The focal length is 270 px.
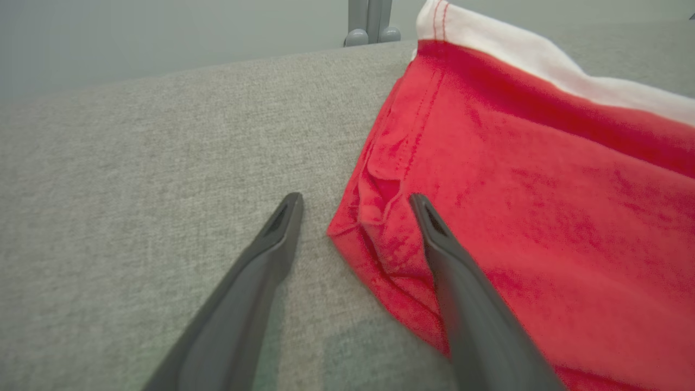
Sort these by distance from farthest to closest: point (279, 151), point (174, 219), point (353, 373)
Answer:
point (279, 151) > point (174, 219) > point (353, 373)

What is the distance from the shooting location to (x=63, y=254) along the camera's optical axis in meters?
0.087

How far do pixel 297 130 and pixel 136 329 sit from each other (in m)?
0.094

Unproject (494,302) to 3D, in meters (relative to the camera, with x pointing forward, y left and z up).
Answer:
(0.062, -0.035, -0.027)

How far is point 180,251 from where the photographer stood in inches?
3.48

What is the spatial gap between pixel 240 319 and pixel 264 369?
19 millimetres

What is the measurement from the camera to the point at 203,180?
4.16 inches

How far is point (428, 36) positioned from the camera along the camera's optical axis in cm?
14.2

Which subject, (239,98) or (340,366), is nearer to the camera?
(340,366)

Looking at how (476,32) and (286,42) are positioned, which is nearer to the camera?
(476,32)

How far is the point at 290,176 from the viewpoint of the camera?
4.26 inches

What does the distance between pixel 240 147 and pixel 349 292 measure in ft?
0.253

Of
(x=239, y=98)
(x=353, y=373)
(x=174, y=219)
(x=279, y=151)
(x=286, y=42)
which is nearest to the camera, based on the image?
(x=353, y=373)

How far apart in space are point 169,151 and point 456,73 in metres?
0.147

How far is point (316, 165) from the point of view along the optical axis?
113 millimetres

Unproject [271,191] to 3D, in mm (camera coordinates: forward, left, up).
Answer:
(103, 30, -1)

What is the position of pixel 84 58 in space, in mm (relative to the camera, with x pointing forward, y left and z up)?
(348, 368, 182)

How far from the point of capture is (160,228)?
9.3 centimetres

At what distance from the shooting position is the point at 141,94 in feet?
0.477

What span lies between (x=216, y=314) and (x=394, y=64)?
0.533 feet

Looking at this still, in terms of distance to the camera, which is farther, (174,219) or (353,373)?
(174,219)

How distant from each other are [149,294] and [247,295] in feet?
0.128

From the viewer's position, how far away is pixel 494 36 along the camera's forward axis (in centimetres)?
13.2
